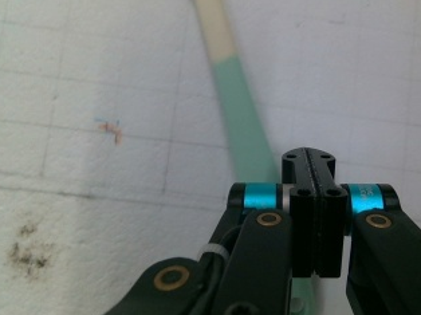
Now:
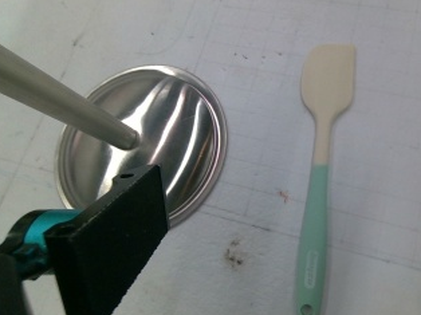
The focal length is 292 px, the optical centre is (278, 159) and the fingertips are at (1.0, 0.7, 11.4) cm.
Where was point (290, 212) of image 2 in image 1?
[127, 160]
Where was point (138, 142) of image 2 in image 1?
out of view
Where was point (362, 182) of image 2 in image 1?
[253, 92]
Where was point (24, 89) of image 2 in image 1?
out of view
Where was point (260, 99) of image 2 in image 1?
out of view
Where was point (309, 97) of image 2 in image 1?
out of view
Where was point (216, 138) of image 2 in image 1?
out of view
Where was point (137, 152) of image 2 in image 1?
out of view
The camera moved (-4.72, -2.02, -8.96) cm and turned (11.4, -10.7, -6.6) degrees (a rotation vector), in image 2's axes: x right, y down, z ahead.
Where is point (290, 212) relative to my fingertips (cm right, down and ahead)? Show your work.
Same point in image 1: (127, 160)
Lens distortion: small
Without the rotation = (127, 160) rotated by (-11.4, 10.7, 6.6) degrees = (187, 203)
Parallax in x = 187 - 290 = -103 px
Pixels from centre = 187 - 278 = -91 px
Depth = (focal length * move right - pixels from centre * move ahead) / parallax = (292 * (-4.72) - (-91) * (-8.96)) / (-103) = (-1378.24 - 815.36) / (-103) = -2193.6 / (-103) = 21.3 cm
Right of the camera = (x - centre x) * depth / focal length = (290 - 278) * 21.3 / 292 = 0.9 cm
Down from the camera = (y - centre y) * depth / focal length = (212 - 159) * 21.3 / 292 = 3.9 cm
From the fingertips = (right, down, depth) - fingertips = (0.9, 3.9, 21.3) - (1.0, 0.7, 11.4) = (-0.1, 3.2, 9.9) cm
Between the fingers? no
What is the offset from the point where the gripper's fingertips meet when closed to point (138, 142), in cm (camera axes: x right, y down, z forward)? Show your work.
Same point in image 1: out of view, so can't triangulate
Depth: about 22.8 cm
Right of the camera = (x - centre x) * depth / focal length = (138 - 278) * 22.8 / 292 = -10.9 cm
Down from the camera = (y - centre y) * depth / focal length = (142 - 159) * 22.8 / 292 = -1.3 cm
From the fingertips = (right, down, depth) - fingertips = (-10.9, -1.3, 22.8) - (1.0, 0.7, 11.4) = (-11.9, -2.0, 11.4) cm
Between the fingers? no
